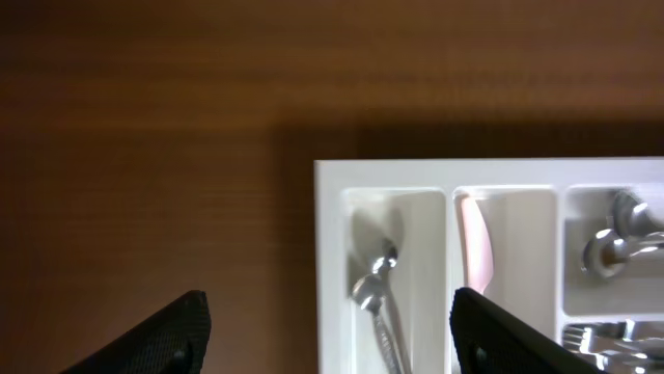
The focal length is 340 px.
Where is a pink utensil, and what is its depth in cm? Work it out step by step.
Location: (476, 249)
Edges: (463, 246), (491, 243)
Span in pixels = sqrt((491 - 463)^2 + (246 - 243)^2) = 28 px
Physical span ≈ 2.4 cm
Depth = focal length * physical span / span in pixels = 340 * 2.4 / 28 = 29.1 cm
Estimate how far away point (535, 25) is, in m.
0.287
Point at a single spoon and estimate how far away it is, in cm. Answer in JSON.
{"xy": [375, 292], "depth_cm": 28.7}
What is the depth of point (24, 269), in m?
0.282
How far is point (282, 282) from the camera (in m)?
0.289
